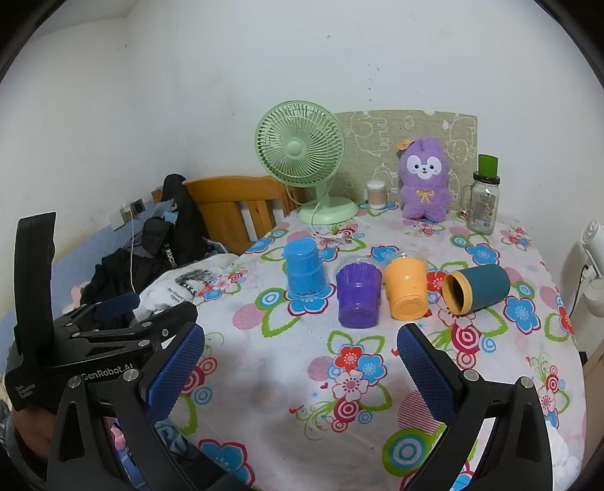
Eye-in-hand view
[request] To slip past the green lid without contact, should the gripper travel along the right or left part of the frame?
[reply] left
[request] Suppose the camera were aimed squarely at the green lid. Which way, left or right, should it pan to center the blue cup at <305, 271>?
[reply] left
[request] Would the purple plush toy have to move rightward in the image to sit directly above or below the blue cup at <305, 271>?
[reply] no
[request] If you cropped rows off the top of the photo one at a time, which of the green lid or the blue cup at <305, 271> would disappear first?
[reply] the green lid
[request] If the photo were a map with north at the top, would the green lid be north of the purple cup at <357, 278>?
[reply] yes
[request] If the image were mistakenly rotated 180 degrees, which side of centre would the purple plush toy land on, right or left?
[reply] left
